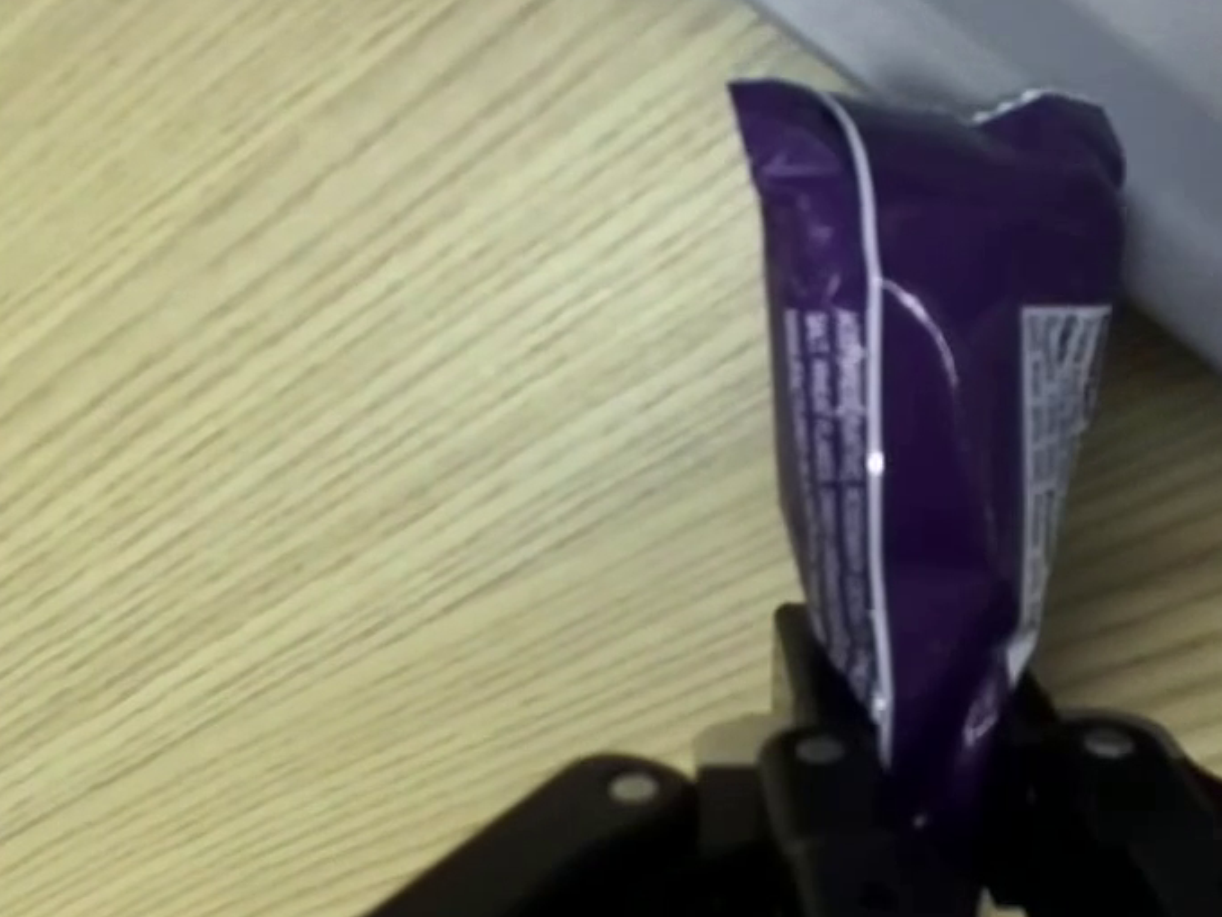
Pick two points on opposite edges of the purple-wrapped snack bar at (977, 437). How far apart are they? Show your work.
Actual size ≈ 3.1 cm
Endpoints: (776, 463), (1086, 424)
Size in pixels = √((1086 - 776)² + (463 - 424)²) = 312 px
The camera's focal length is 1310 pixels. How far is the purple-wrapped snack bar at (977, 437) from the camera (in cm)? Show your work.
Depth = focal length × actual size / size in pixels = 1310 × 3.1 / 312 = 13.0 cm
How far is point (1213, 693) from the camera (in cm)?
18.8
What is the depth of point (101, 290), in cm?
21.4
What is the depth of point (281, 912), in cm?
26.3
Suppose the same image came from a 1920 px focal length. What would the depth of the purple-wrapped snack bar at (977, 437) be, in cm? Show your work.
Depth = focal length × actual size / size in pixels = 1920 × 3.1 / 312 = 19.1 cm
